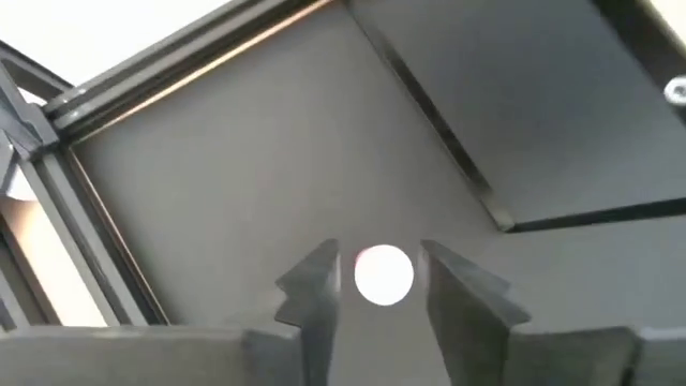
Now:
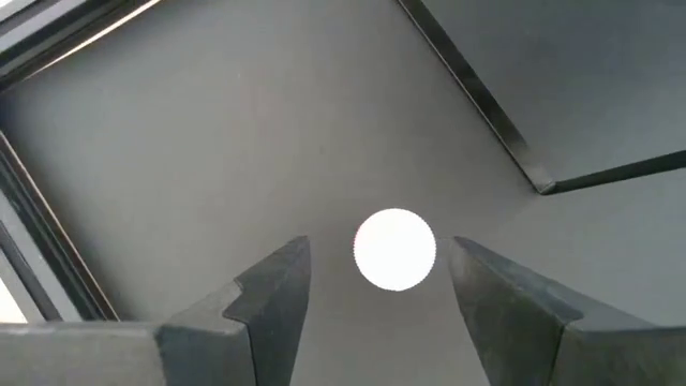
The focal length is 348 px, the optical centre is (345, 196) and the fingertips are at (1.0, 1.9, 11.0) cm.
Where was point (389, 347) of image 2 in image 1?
[377, 352]
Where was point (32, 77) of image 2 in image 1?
[112, 124]
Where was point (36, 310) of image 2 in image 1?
[112, 314]
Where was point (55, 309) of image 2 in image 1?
[126, 313]
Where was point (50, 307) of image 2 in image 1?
[122, 312]
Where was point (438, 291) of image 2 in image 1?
[414, 306]
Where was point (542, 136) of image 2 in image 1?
[507, 186]
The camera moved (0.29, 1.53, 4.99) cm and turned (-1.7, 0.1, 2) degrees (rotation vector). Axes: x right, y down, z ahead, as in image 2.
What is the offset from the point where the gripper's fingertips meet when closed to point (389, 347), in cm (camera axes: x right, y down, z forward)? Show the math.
Match in image 1: (377, 352)
Lens distortion: small
Without the rotation = (377, 352) rotated by (1.7, -0.1, -2) degrees = (381, 339)
Parallax in x = 381 - 389 = -8 px, too small to triangulate
Estimated depth ~ 17.6 cm
Right of the camera = (x - centre x) * depth / focal length = (389 - 345) * 17.6 / 348 = 2.2 cm
Down from the camera = (y - centre y) * depth / focal length = (347 - 196) * 17.6 / 348 = 7.6 cm
Offset = (right, down, depth) - fingertips = (2.2, 7.6, 17.6) - (1.0, 1.9, 11.0) = (1.2, 5.7, 6.6) cm
Would the fingertips close on that exact spot? no
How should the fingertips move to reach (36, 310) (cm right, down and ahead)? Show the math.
Match in image 1: (112, 314)
Lens distortion: small
Without the rotation = (112, 314) rotated by (1.7, -0.1, -2) degrees = (117, 311)
Parallax in x = 117 - 36 = 81 px
Pixels from centre = 117 - 345 = -228 px
Depth = (focal length * move right - pixels from centre * move ahead) / parallax = (348 * 0.29 - (-228) * 4.99) / 81 = (100.92 - (-1137.72)) / 81 = 1238.64 / 81 = 15.3 cm
Right of the camera ~ -13.8 cm
Down from the camera ~ 5.1 cm
Offset = (right, down, depth) - fingertips = (-13.8, 5.1, 15.3) - (1.0, 1.9, 11.0) = (-14.8, 3.2, 4.3) cm
Would the fingertips close on that exact spot? no
